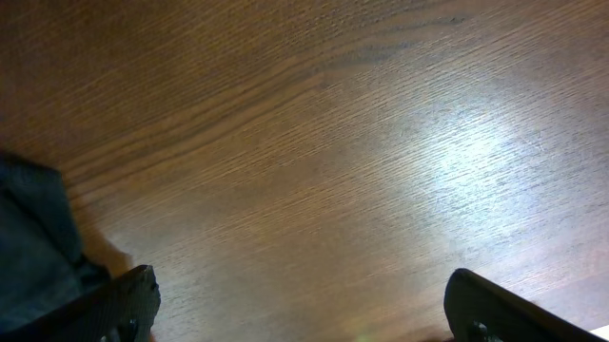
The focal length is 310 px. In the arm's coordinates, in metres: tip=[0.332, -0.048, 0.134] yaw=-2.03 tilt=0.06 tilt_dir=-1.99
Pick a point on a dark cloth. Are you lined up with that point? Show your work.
Dark cloth: at (48, 271)
Going straight down, the gripper lands at: (290, 136)
Offset right in the image ≈ -0.208 m
Offset up in the image ≈ -0.118 m
Image right, in the arm's axes = (cos(yaw), sin(yaw)) = (cos(-2.03), sin(-2.03)) = (-0.443, -0.896)
Image up, in the arm's axes = (-sin(yaw), cos(yaw)) = (0.896, -0.443)
Move = offset right × image right + offset up × image up = -0.208 × (-0.443, -0.896) + (-0.118) × (0.896, -0.443) = (-0.014, 0.239) m
New position = tip + move = (0.332, -0.048) + (-0.014, 0.239) = (0.318, 0.191) m
Length of the move = √((-0.014)² + 0.239²) = 0.239 m
Lined up (within 0.02 m)? 0.239 ≥ 0.02, so no
